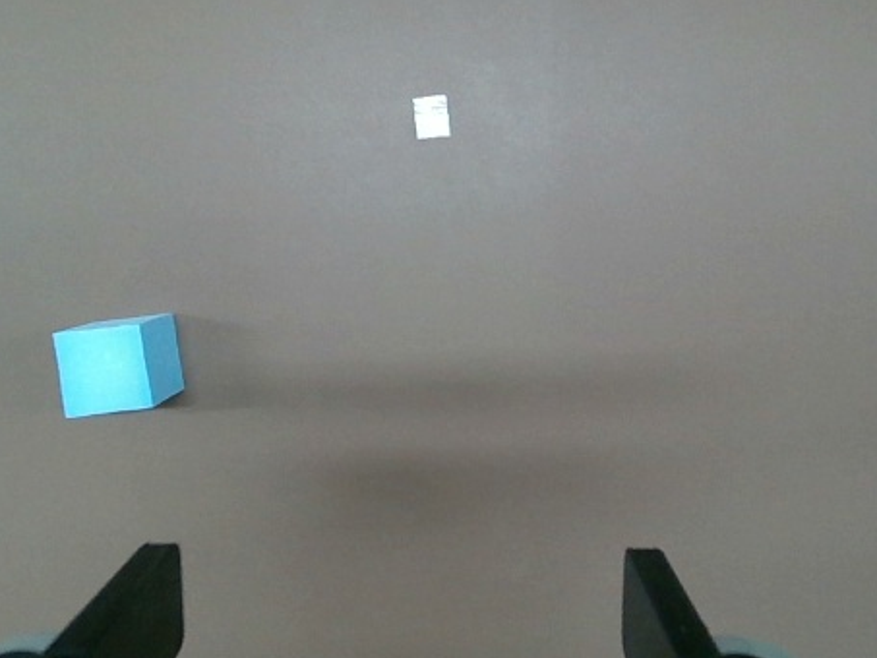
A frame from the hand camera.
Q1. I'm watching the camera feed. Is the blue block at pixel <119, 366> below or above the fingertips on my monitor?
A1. above

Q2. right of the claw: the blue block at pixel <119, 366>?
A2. no

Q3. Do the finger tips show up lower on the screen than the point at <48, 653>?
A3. no

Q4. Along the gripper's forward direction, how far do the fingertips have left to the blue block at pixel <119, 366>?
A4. 33.5 cm

